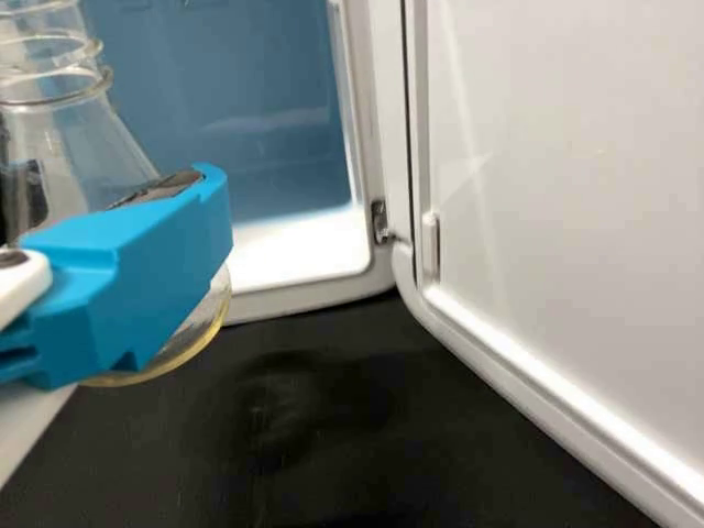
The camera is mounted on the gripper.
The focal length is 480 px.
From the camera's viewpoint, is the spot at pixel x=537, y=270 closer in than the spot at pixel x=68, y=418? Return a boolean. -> True
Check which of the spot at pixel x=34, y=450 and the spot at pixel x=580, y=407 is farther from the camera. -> spot at pixel x=34, y=450
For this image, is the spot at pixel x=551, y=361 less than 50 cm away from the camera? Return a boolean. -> True
